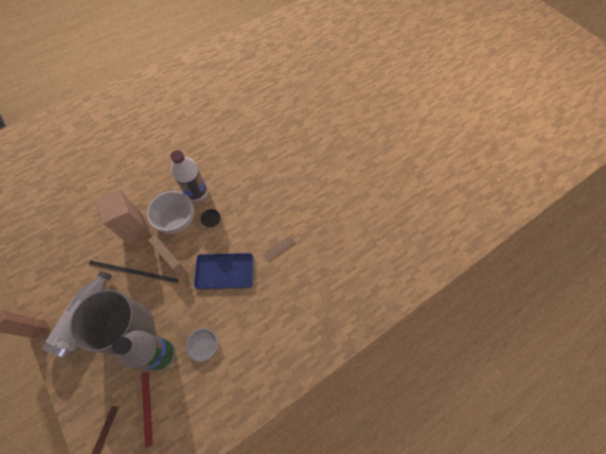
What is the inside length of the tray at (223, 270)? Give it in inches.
~5.4 inches

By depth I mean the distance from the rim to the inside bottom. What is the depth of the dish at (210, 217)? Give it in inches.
~0.3 inches

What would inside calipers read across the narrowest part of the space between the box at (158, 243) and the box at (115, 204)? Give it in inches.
~1.7 inches

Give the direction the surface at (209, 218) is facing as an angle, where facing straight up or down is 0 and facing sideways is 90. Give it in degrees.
~1°

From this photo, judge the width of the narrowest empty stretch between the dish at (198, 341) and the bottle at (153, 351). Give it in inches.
~1.1 inches

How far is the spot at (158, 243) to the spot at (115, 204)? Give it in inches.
~5.1 inches

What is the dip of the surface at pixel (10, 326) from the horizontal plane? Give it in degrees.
~90°

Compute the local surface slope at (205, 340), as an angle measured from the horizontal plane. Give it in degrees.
~0°

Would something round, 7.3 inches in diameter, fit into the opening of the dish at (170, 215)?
Nope

